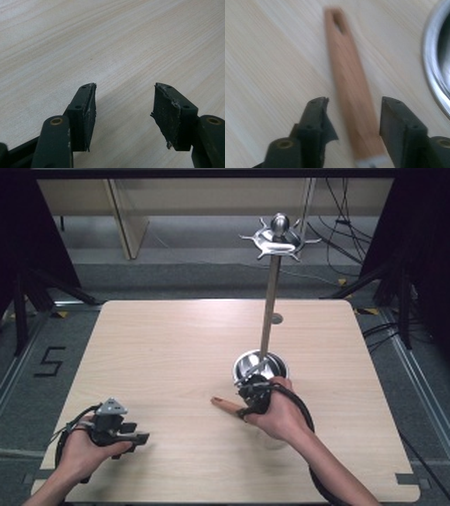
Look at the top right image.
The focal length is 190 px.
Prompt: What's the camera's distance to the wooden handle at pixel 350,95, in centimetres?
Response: 14.5

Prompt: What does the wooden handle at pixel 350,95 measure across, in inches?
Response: 0.9

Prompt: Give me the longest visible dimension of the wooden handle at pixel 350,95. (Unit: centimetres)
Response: 12.1

